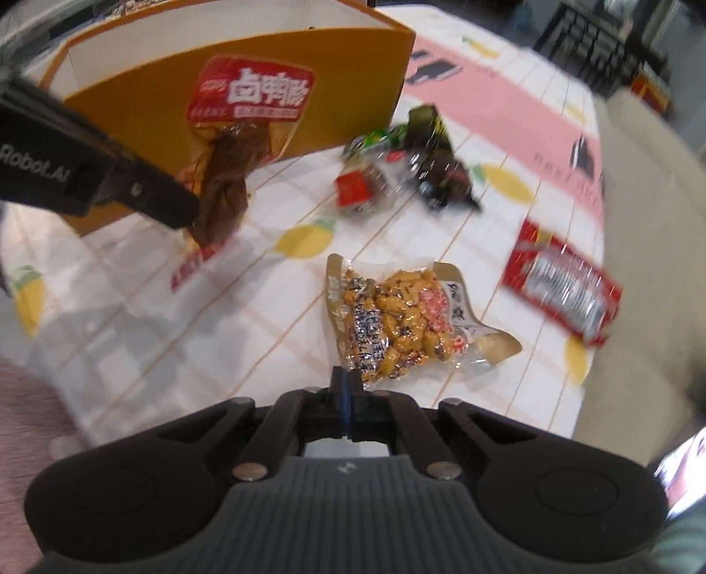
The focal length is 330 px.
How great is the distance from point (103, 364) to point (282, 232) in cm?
15.5

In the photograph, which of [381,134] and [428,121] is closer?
[428,121]

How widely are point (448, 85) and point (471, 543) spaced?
50.3cm

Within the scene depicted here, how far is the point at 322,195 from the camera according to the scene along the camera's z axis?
0.816 feet

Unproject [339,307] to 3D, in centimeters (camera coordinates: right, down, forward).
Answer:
(-0.5, 0.5, 18.0)

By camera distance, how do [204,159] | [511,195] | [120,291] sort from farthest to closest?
[511,195] → [120,291] → [204,159]

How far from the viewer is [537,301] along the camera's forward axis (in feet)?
0.75

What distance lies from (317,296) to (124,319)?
0.431 feet

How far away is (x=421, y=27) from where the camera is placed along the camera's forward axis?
1.736ft

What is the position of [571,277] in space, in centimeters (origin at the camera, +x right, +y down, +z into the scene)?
(17.8, -1.7, 22.0)

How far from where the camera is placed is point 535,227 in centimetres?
26.1

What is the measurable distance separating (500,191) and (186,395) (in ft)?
1.04

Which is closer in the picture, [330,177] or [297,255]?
[297,255]

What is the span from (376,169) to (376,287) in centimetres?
8.8

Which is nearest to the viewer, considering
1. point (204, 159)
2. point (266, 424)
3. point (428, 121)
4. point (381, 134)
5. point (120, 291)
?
point (266, 424)

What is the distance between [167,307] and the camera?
190 millimetres

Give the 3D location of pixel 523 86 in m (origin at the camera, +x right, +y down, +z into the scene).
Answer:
(0.332, -0.399, 0.463)

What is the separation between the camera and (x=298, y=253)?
0.22 metres

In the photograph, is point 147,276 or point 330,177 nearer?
point 147,276

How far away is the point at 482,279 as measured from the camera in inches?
9.33

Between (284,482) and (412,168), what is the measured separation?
0.721 feet

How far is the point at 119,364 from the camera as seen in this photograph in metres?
0.17

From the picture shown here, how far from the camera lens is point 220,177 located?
0.14m
